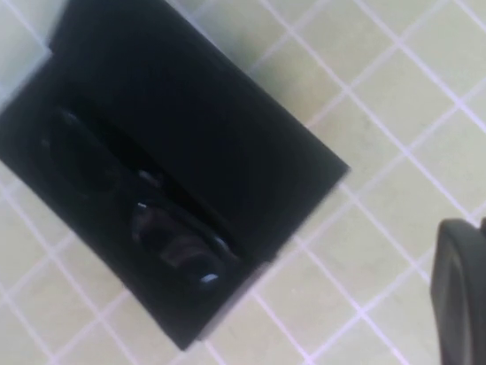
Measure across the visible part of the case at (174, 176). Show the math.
Actual size ≈ 16.9 cm
Opposite edges: (46, 60), (270, 263)
Apparent size = sqrt((270 - 46)^2 + (263 - 60)^2) = 302 px
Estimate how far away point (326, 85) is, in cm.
33.2
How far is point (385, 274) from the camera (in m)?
0.312
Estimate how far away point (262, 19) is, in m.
0.343
